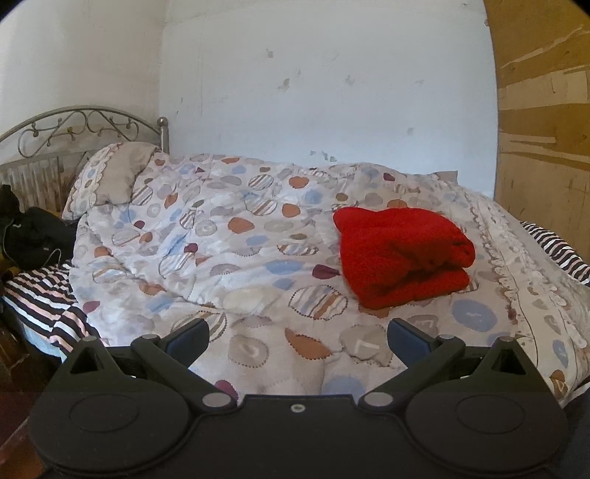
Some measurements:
Operator: Quick one: the surface at 430,286 nearer the lens than the surface at 254,98?
Robot: yep
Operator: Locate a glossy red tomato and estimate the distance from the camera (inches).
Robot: I can't tell, because I don't see any glossy red tomato.
